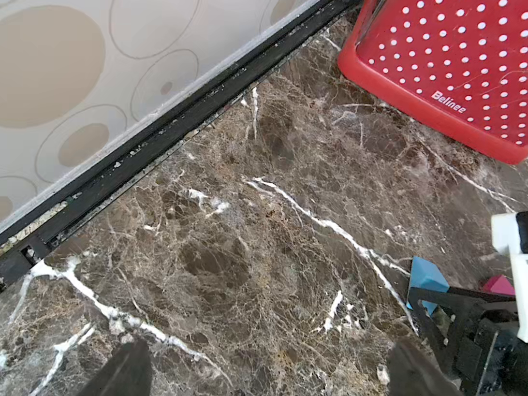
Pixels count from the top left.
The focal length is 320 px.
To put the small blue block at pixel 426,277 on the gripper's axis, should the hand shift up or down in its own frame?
Down

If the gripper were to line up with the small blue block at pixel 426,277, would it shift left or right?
Right

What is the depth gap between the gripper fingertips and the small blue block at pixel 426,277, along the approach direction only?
Around 19.8 centimetres

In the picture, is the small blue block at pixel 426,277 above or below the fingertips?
Above

